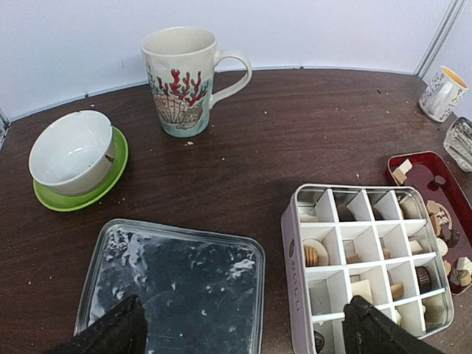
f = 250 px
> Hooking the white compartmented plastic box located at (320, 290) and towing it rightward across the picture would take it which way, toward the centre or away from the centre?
away from the centre
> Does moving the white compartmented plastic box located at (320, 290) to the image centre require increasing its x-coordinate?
no
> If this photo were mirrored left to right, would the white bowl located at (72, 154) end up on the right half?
yes
